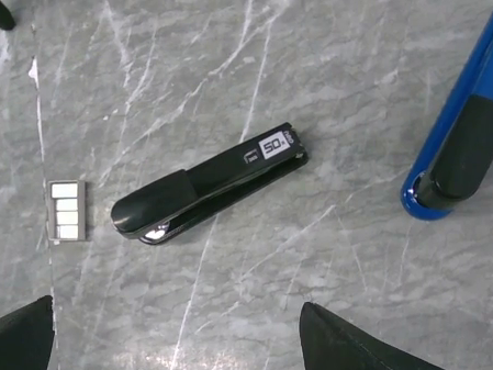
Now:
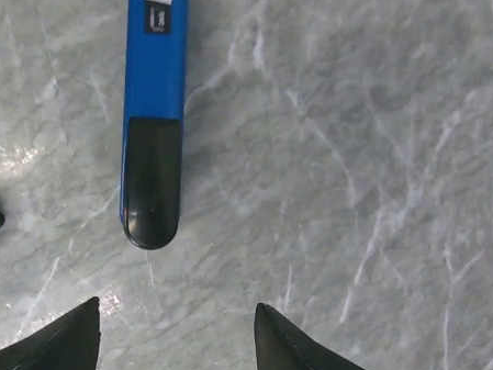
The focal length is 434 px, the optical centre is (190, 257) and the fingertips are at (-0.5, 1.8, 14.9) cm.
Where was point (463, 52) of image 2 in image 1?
out of view
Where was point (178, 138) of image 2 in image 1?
out of view
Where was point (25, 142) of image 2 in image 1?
[352, 109]
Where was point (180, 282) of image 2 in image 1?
[428, 265]
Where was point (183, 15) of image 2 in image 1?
out of view
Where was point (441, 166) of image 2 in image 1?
out of view
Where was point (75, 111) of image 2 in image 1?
[402, 97]
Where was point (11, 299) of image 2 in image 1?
[280, 224]
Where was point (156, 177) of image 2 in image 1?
[476, 143]
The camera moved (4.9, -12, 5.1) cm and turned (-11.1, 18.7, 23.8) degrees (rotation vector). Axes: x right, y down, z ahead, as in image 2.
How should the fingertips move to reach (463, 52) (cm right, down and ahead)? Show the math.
In image 1: out of view, so can't triangulate
Depth by eye ≈ 25.9 cm
Right of the camera ≈ 16.6 cm
Down from the camera ≈ -12.5 cm
From the fingertips = (right, down, depth) − fingertips = (16.6, -12.5, 25.9) − (-0.5, 1.8, 14.9) = (17.1, -14.3, 11.0) cm
Is that point where the fingertips would close? no
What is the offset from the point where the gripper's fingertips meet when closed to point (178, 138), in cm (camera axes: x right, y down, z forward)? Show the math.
In image 1: out of view, so can't triangulate
Depth by eye ≈ 20.9 cm
Right of the camera = (x − centre x) × depth ÷ focal length = (178 − 190) × 20.9 ÷ 434 = -0.6 cm
Down from the camera = (y − centre y) × depth ÷ focal length = (138 − 257) × 20.9 ÷ 434 = -5.7 cm
From the fingertips = (right, down, depth) − fingertips = (-0.6, -5.7, 20.9) − (-0.5, 1.8, 14.9) = (-0.1, -7.5, 6.0) cm
Is that point where the fingertips would close? no
